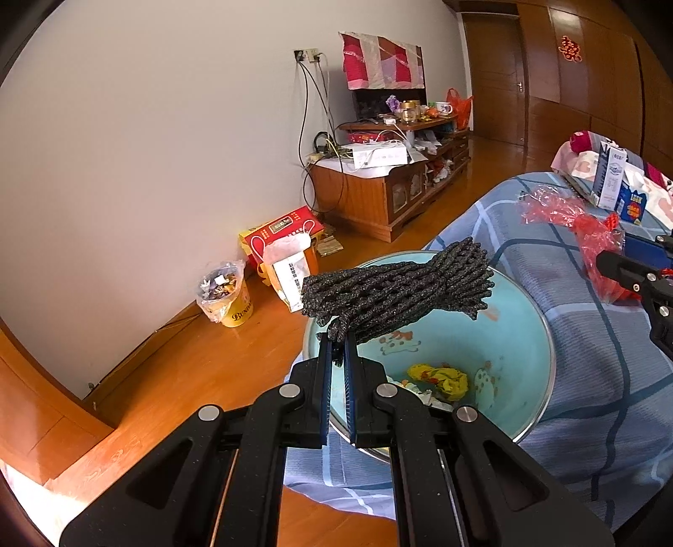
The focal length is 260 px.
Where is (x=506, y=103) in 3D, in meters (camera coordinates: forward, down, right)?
(2.505, -2.490, 2.434)

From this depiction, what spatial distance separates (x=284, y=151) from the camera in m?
1.221

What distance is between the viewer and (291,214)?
119.8cm

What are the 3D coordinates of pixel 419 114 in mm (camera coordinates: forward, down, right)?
(1279, -972, 491)

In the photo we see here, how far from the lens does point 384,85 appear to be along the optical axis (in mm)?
1267

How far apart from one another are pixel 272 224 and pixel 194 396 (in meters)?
0.828

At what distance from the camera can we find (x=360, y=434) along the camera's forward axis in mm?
63

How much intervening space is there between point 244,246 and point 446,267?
3.672 ft

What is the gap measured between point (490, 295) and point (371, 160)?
1.045 meters

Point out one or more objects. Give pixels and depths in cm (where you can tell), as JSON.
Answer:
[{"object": "light blue basin", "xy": [526, 337], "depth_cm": 20.0}, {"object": "lined yellow bucket", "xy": [227, 295], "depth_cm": 96.5}, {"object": "red box", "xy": [286, 232], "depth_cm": 111.6}, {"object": "cluttered TV cabinet", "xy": [391, 185], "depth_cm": 116.8}, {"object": "dark grey foam net sleeve", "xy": [400, 290]}]

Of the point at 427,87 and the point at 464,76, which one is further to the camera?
the point at 464,76

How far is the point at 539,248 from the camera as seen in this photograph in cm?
23.3

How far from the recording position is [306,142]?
4.244ft

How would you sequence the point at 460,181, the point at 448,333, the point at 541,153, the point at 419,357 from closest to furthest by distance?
1. the point at 448,333
2. the point at 419,357
3. the point at 460,181
4. the point at 541,153

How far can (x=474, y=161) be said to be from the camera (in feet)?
7.421

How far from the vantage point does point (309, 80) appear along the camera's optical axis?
44.10 inches

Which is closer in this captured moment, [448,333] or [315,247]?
[448,333]

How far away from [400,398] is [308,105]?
150.1 centimetres
